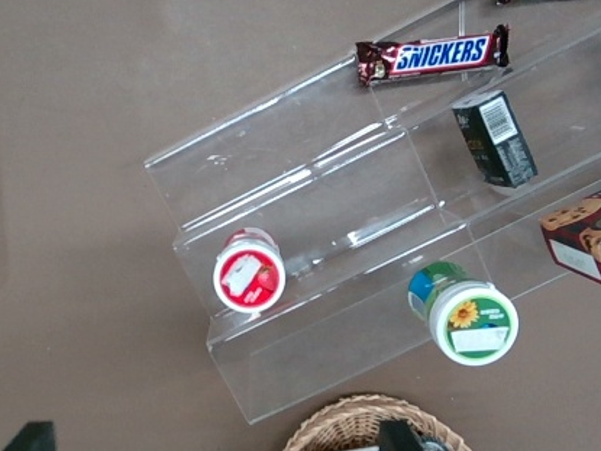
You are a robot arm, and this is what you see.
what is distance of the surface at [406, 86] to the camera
approximately 558 mm

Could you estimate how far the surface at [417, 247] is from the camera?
approximately 562 mm

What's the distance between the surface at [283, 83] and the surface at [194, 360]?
approximately 299 mm

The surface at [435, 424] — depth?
approximately 590 mm

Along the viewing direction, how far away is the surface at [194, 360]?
approximately 600 mm

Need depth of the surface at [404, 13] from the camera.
approximately 554 mm

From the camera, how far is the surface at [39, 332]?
approximately 584 mm

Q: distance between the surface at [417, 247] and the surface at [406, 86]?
approximately 154 mm

